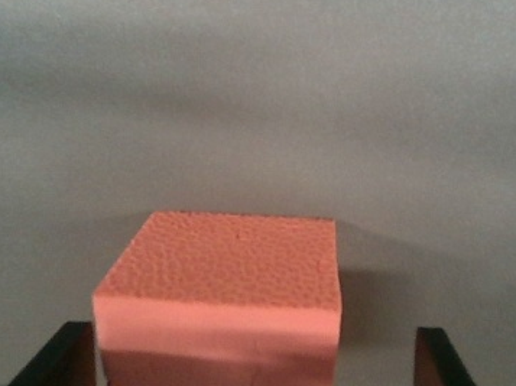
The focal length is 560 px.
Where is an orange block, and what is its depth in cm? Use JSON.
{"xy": [217, 311], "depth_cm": 12.3}
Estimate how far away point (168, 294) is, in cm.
12.6
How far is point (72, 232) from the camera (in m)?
0.181
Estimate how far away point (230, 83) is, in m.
0.168
